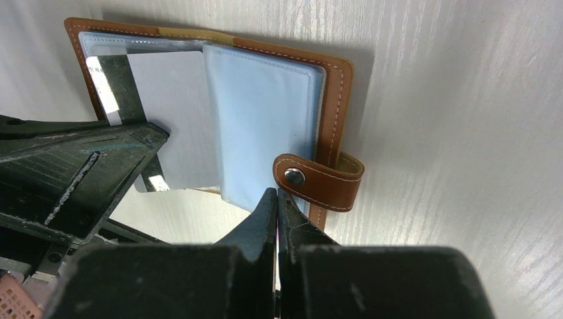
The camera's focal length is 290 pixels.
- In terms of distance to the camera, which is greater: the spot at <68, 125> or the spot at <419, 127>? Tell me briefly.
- The spot at <68, 125> is further away.
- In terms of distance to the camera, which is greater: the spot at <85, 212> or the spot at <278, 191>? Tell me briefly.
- The spot at <85, 212> is further away.
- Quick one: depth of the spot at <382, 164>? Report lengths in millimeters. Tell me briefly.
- It's roughly 136 mm from the lens.
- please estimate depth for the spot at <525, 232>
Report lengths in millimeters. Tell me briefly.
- The camera is 123 mm from the spot at <525, 232>.
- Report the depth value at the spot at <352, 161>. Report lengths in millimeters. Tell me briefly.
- I'd say 132 mm.
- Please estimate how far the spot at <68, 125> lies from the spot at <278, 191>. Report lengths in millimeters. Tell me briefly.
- Estimated: 121 mm.
